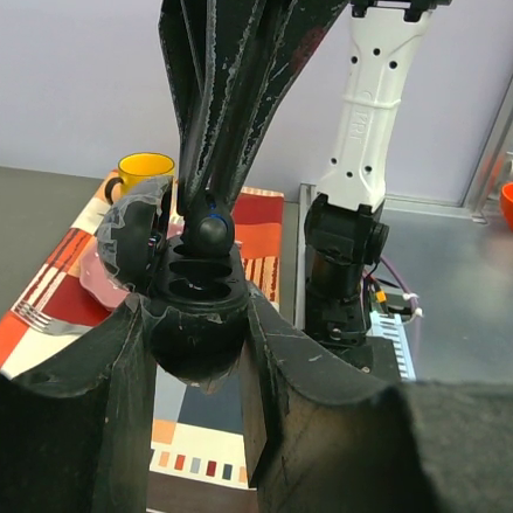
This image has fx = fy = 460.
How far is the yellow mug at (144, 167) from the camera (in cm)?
74.3
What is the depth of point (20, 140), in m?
0.932
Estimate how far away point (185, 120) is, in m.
0.157
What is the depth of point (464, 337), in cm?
53.7
